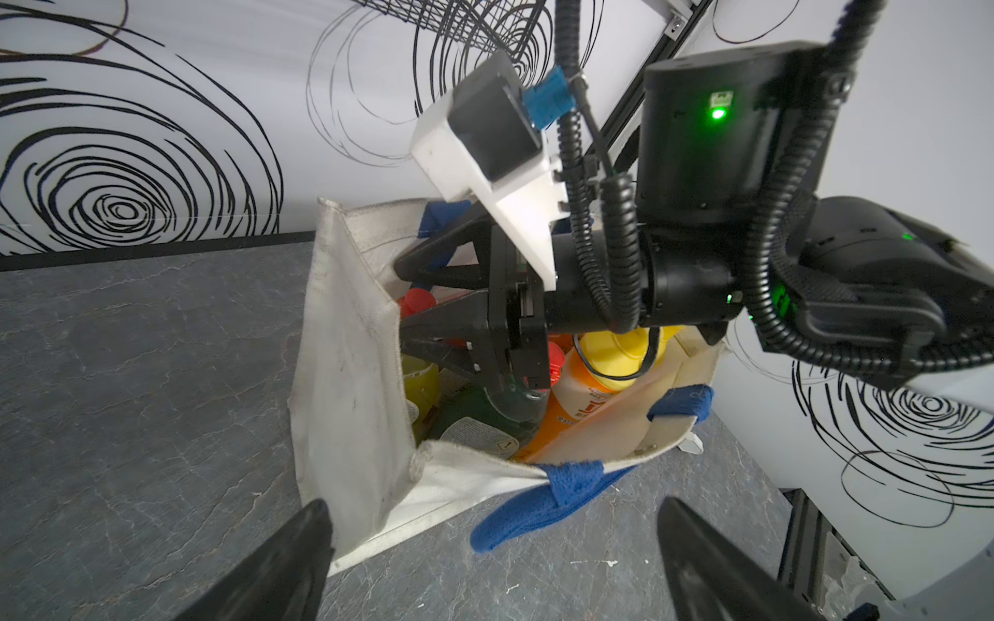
Question: Teleop check — nudging the hand 140mm forward, would it still be short of the bag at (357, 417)? Answer in JSON.
Answer: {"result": false}

Question: How should I move, left or right, to get my gripper in line with the bag? Answer in JSON.
Answer: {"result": "left"}

Question: Would moving the gripper 100mm in its pointing direction leave it still before the green bottle? Answer in JSON.
Answer: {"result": true}

Question: Give the horizontal offset in the image from the fingertips to the green bottle. (in millimetres) Answer in JSON. Use signs: + is right.
Answer: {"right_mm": -1}

